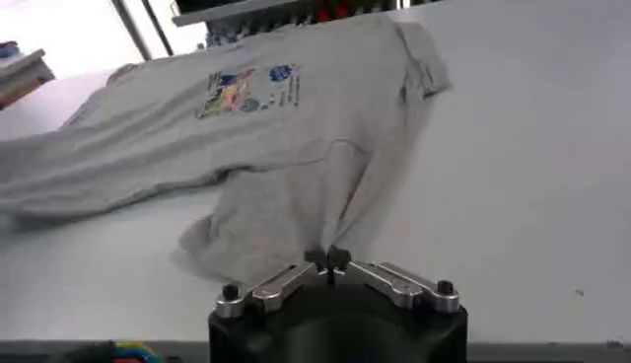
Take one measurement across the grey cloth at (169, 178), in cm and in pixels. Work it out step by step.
True size ≈ 42.6 cm
Edges: (20, 215), (420, 118)
Size in the image = √((420 - 20)² + (215 - 118)²) = 412 px
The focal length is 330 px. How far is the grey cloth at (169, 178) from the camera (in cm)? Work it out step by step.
Depth = focal length · true size / size in the image = 330 · 42.6 / 412 = 34.1 cm
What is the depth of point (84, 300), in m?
0.252
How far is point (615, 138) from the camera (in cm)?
24.0
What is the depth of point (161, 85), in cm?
53.0
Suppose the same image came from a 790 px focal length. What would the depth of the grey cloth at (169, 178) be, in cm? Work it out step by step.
Depth = focal length · true size / size in the image = 790 · 42.6 / 412 = 81.7 cm
